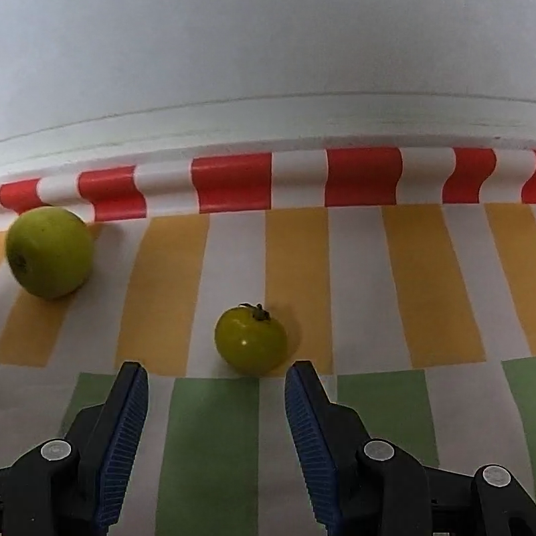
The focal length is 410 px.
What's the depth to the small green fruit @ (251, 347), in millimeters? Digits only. 157
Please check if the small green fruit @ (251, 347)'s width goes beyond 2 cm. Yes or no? yes
